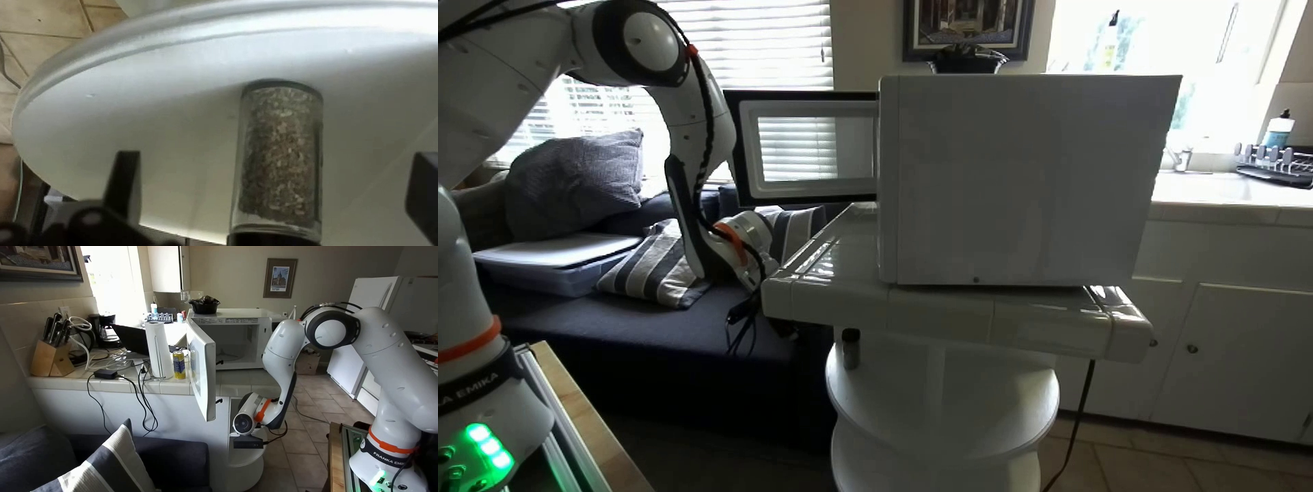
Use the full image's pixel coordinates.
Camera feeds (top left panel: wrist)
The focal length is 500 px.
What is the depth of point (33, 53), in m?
1.627
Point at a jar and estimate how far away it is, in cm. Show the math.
Pixel: (281, 154)
Endpoints: (235, 175), (320, 181)
Apparent size = √((320 − 235)² + (181 − 175)²) = 85 px
True size ≈ 4.1 cm
Distance from the camera = focal length × true size ÷ apparent size = 500 × 4.1 ÷ 85 = 24.1 cm
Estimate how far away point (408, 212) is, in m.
0.161
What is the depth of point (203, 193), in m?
0.458
